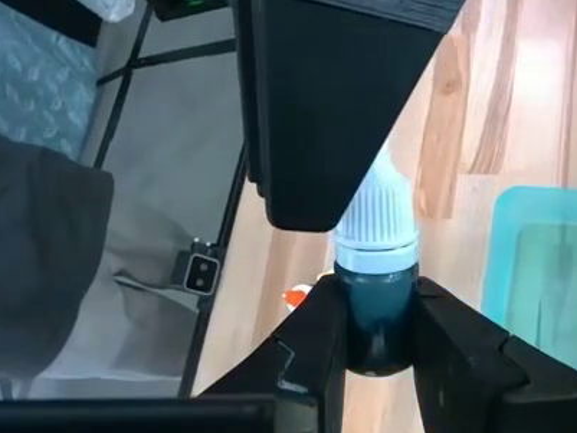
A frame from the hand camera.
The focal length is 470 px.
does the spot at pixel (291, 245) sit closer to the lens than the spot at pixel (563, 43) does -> No
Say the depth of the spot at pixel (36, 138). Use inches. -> 92.9 in
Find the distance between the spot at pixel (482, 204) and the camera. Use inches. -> 17.0 in
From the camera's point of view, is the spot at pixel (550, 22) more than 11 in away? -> Yes
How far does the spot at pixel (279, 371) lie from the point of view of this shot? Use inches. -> 2.5 in
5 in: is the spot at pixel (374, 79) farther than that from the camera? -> No
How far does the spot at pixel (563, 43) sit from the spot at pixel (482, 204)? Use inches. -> 7.2 in
